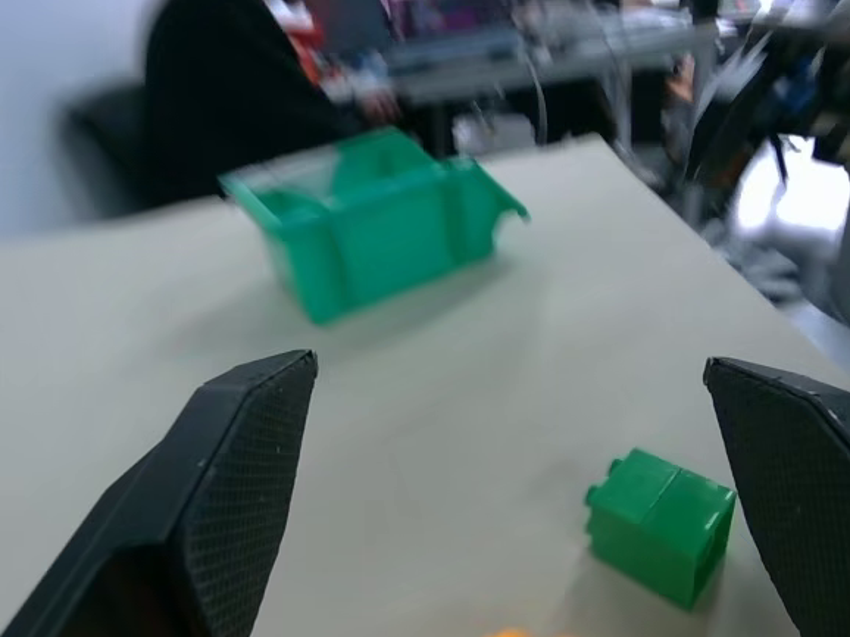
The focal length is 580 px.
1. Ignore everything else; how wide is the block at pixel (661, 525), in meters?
~0.048 m
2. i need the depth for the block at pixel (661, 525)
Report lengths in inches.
~7.4 in
